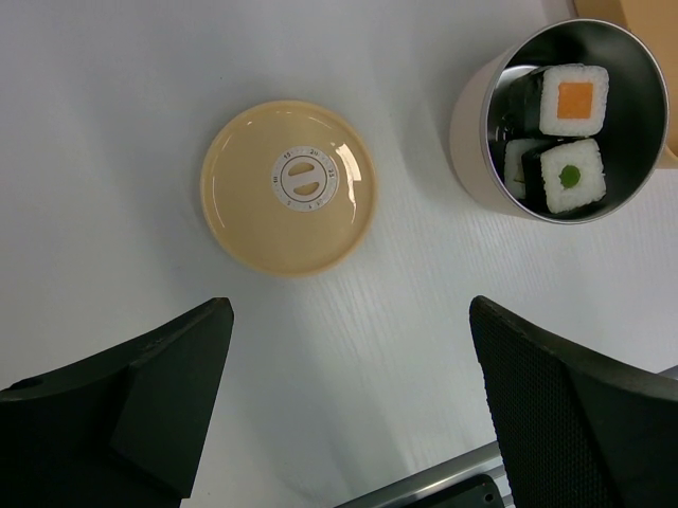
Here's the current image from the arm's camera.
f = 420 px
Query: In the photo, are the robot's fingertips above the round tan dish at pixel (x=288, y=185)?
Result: No
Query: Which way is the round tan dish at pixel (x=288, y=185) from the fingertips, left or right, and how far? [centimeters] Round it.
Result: Left 4 cm
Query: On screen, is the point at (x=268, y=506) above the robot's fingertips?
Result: No
